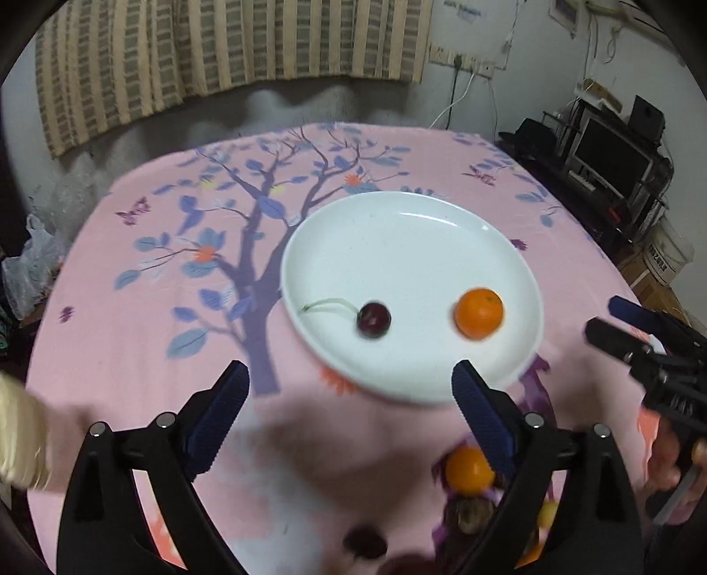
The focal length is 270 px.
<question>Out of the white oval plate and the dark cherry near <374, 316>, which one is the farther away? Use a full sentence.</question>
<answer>Of the white oval plate and the dark cherry near <374, 316>, the one sitting further away is the white oval plate.</answer>
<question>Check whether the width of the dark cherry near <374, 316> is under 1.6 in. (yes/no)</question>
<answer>yes</answer>
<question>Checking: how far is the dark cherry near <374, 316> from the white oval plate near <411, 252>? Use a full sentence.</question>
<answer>The distance separating the dark cherry near <374, 316> and the white oval plate near <411, 252> is roughly 5 in.</answer>
